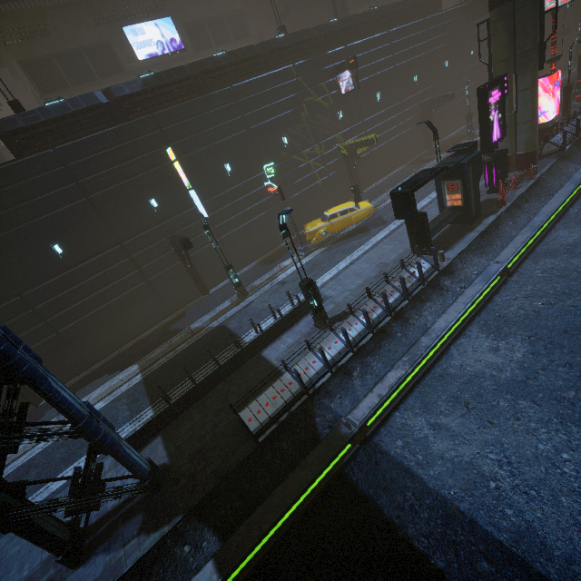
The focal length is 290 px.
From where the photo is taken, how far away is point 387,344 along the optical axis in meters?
11.8

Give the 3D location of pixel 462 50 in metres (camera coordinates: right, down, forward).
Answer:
(20.23, -28.23, 34.16)

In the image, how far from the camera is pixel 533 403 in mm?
8461

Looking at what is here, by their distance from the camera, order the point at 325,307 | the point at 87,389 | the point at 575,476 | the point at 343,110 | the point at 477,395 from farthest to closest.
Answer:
the point at 343,110 > the point at 87,389 > the point at 325,307 > the point at 477,395 > the point at 575,476

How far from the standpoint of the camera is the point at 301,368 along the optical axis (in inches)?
427

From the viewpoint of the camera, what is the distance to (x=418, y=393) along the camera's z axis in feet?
33.0

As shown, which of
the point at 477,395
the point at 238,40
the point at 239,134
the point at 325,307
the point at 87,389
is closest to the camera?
the point at 477,395

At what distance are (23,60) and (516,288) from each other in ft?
132

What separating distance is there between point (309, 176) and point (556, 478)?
2418 centimetres

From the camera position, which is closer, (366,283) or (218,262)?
(366,283)

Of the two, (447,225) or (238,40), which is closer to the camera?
(447,225)

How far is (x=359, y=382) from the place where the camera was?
1095 centimetres

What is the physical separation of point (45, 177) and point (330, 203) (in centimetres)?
2115

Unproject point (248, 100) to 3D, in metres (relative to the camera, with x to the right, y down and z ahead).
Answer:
(-3.11, -14.01, 21.41)

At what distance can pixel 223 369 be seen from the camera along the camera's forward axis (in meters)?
12.8

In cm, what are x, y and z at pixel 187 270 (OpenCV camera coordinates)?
(-751, -149, 2117)

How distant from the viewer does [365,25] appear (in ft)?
86.6

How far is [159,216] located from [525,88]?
77.8 ft

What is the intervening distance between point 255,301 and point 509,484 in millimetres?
13926

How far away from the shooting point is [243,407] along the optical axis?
11141mm

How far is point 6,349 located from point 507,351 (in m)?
14.5

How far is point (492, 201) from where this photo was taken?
1731cm

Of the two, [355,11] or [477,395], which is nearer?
[477,395]
